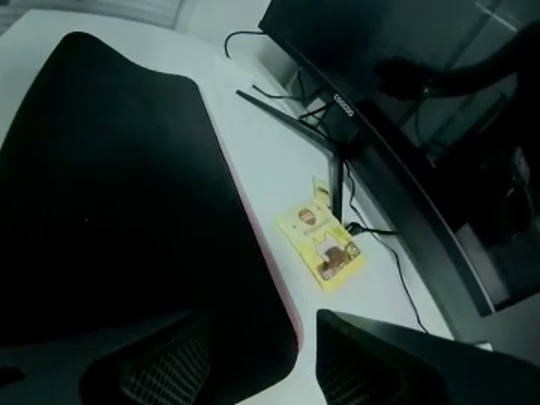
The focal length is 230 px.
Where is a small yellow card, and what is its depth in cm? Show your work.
Position in the image: (318, 237)
Edge pixels: (297, 206), (347, 277)
Span in pixels = sqrt((347 - 297)**2 + (277 - 206)**2) = 87 px
Actual span ~ 9.8 cm
Depth = focal length * actual span / span in pixels = 230 * 9.8 / 87 = 25.9 cm
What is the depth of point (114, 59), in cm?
24.5
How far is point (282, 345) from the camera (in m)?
0.155
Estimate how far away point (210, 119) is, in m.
0.286
